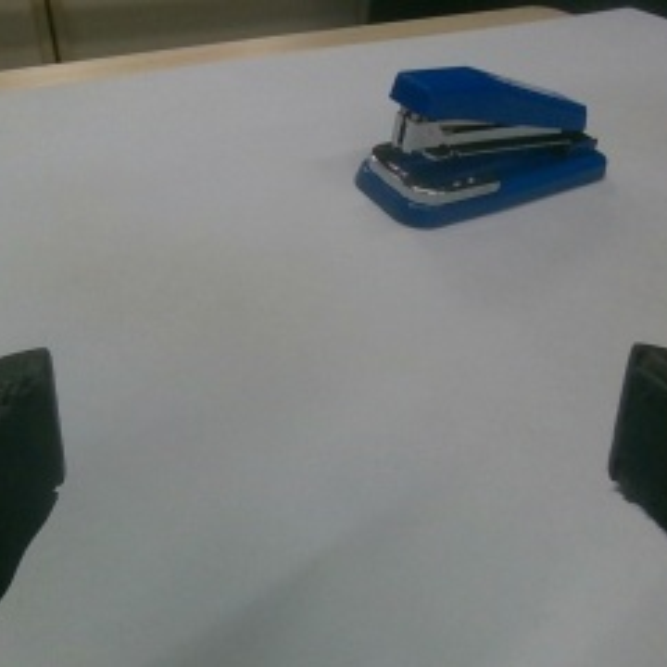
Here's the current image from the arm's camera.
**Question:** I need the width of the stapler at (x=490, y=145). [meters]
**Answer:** My estimate is 0.067 m.

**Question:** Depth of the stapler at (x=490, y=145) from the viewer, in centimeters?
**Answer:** The stapler at (x=490, y=145) sits about 28.8 cm away.

